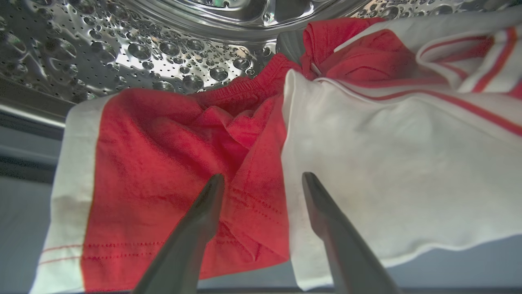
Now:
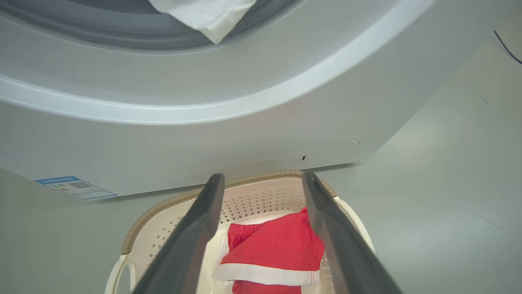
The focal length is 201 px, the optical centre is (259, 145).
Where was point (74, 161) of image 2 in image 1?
out of view
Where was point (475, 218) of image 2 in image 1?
out of view
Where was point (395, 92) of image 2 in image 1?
out of view
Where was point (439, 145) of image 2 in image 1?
out of view
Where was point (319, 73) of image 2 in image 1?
out of view
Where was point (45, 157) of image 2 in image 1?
out of view
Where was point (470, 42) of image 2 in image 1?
out of view
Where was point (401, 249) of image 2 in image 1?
out of view
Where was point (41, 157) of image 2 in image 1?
out of view
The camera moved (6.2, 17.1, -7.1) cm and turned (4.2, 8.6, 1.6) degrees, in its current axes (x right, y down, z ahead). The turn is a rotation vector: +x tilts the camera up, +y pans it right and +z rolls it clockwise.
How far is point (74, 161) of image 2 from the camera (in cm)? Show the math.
Same point in image 1: out of view, so can't triangulate
Estimated depth ≈ 24.2 cm
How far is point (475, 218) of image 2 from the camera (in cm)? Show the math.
Same point in image 1: out of view, so can't triangulate
Estimated depth ≈ 35.9 cm
